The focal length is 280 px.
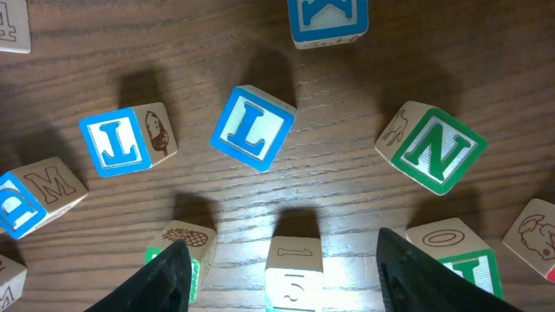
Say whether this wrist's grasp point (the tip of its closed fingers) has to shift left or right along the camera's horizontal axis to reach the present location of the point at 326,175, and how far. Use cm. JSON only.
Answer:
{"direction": "right", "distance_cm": 2.9}

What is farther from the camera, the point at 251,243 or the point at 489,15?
the point at 251,243

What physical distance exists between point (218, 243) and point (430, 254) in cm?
11.9

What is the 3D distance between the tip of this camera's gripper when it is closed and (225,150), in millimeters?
55

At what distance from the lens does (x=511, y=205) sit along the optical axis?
15.1 centimetres

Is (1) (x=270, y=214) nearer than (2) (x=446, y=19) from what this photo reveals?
No

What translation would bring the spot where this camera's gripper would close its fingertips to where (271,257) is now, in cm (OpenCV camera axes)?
(-0.1, 2.1, 5.6)

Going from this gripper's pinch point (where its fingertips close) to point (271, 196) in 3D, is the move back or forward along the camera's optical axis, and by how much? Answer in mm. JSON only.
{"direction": "forward", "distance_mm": 70}

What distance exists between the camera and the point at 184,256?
0.090 metres

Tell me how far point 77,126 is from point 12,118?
4.3 cm

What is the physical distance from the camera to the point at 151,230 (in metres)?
0.181

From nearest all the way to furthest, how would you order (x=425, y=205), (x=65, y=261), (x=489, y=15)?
(x=489, y=15) → (x=425, y=205) → (x=65, y=261)

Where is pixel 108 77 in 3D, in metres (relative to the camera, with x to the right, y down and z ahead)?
(-0.093, -0.043, 0.157)

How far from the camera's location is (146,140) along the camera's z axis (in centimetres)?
13.4

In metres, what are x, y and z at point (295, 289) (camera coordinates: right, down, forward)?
(0.011, 0.070, 0.145)

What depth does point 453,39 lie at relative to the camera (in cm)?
13.4

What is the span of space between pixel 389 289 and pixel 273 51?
117mm

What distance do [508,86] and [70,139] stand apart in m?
0.243

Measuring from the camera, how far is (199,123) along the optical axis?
0.520 feet

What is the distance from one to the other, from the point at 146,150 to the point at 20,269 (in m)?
0.158

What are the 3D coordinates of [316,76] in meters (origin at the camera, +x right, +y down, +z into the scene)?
(0.021, -0.040, 0.145)

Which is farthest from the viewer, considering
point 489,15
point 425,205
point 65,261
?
point 65,261

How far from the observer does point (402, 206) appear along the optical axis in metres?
0.158

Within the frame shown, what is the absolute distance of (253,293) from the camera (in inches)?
7.26

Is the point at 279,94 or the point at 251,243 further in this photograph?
the point at 251,243

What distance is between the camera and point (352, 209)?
0.162 metres

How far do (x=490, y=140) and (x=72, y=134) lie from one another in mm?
235
